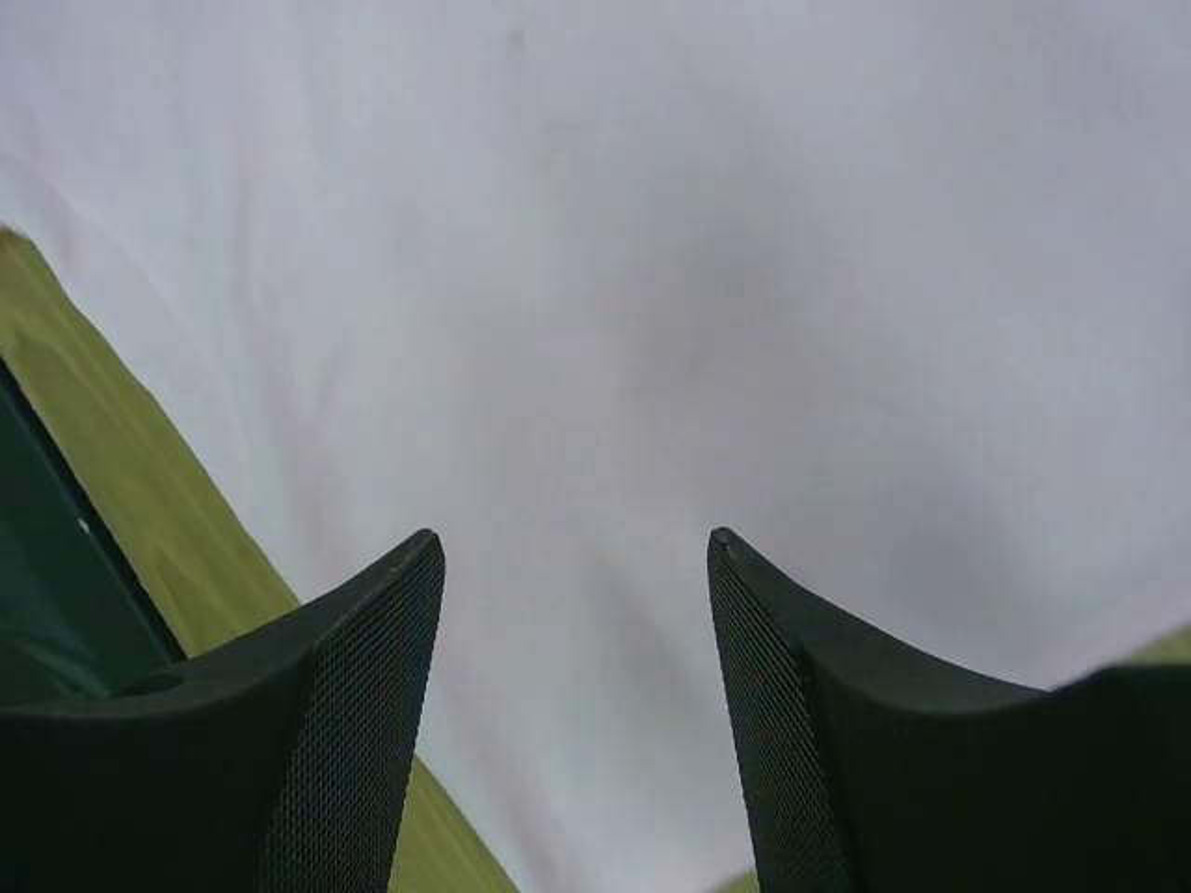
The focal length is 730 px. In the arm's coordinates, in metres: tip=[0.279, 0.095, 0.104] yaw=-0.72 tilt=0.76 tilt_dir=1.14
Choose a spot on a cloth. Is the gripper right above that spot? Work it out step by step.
Cloth: at (572, 287)
Spot straight below the gripper: (657, 469)
Gap right in the image: about -0.027 m
Gap up in the image: about 0.058 m
Image right, in the arm's axes = (cos(yaw), sin(yaw)) = (cos(-0.72), sin(-0.72)) = (0.752, -0.659)
Image up, in the arm's axes = (-sin(yaw), cos(yaw)) = (0.659, 0.752)
Move = gap right * image right + gap up * image up = -0.027 * (0.752, -0.659) + 0.058 * (0.659, 0.752) = (0.018, 0.061) m
Goal = tip + move = (0.279, 0.095) + (0.018, 0.061) = (0.297, 0.156) m
Length of the move = sqrt(0.018^2 + 0.061^2) = 0.064 m
Lined up (within 0.02 m)? 0.064 >= 0.02, so no
